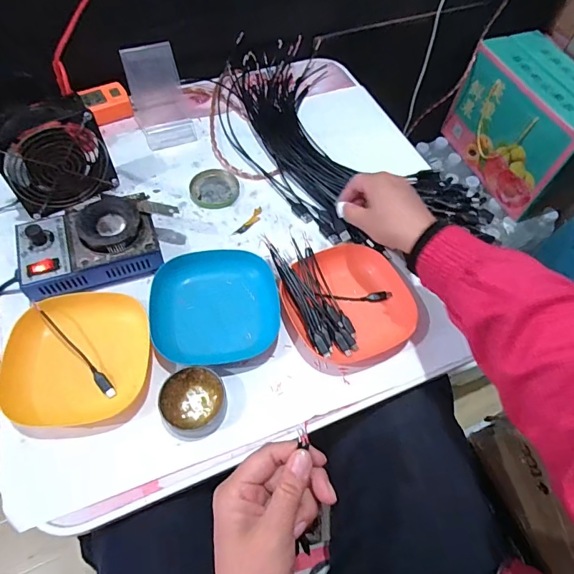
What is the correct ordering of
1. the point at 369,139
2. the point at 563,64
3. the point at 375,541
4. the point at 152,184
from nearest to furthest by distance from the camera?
1. the point at 375,541
2. the point at 152,184
3. the point at 369,139
4. the point at 563,64

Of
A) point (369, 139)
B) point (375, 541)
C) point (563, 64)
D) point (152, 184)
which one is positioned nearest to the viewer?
point (375, 541)

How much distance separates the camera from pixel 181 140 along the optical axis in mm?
632

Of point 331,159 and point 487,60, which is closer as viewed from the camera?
point 331,159

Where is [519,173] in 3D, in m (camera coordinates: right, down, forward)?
(0.499, -0.244, 0.904)

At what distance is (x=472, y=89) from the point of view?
0.945 metres

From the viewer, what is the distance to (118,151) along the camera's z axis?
24.17 inches

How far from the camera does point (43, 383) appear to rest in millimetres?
421

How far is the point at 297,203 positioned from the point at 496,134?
620mm

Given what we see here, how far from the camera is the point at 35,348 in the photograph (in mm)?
434

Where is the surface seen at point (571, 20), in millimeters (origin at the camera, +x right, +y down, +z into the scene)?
(587, -550, 868)

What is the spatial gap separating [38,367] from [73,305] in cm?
7.3

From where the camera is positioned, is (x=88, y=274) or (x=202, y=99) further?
(x=202, y=99)

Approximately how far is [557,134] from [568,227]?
0.229 metres

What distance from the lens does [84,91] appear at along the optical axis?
62.7 centimetres

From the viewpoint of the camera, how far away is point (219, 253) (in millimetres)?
492

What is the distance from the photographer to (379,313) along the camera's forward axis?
0.491m

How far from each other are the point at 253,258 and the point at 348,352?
0.504 feet

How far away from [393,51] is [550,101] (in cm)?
31.6

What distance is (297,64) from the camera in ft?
2.382

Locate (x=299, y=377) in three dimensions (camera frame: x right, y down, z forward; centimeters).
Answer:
(1.3, 9.7, 45.0)

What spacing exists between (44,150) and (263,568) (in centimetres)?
48.9
